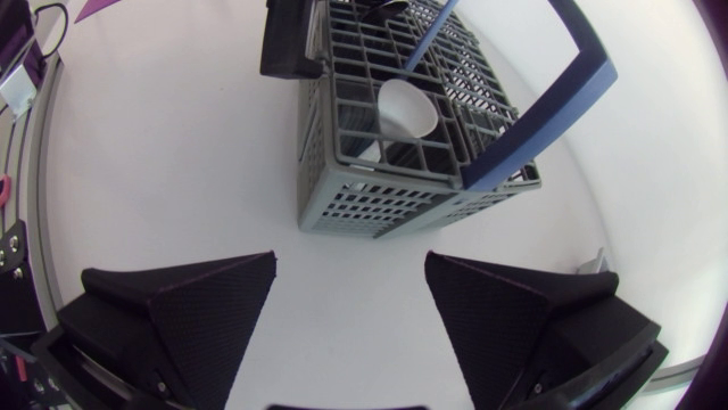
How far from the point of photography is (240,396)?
5.33 inches

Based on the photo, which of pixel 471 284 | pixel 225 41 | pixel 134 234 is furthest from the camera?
pixel 225 41

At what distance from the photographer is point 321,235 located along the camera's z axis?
0.680 ft

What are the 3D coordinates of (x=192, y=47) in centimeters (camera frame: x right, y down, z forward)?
(-19.7, -17.7, 23.5)

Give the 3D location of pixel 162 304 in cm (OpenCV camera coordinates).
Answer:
(-4.1, 2.4, 4.0)

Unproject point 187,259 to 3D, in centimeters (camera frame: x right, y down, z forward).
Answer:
(-12.7, 5.1, 16.4)

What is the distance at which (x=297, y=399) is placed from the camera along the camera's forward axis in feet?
0.49

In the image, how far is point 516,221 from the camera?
0.967ft

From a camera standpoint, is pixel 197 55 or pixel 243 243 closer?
pixel 243 243

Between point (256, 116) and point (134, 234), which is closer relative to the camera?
point (134, 234)

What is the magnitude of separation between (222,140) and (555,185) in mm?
522

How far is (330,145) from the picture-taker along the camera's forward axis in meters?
0.12

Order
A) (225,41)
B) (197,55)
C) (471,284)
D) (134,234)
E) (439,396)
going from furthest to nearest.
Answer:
(225,41) → (197,55) → (439,396) → (134,234) → (471,284)

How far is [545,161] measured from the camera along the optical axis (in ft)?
1.27

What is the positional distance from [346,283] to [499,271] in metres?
0.15

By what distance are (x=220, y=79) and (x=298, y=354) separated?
0.27 m

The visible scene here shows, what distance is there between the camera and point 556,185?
1.239 feet

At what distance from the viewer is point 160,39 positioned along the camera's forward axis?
22.5cm

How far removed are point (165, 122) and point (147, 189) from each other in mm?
70

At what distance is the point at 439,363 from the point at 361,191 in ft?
0.61

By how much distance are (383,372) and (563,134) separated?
25.70 inches

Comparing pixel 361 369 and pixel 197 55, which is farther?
pixel 197 55

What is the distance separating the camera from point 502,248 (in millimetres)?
268
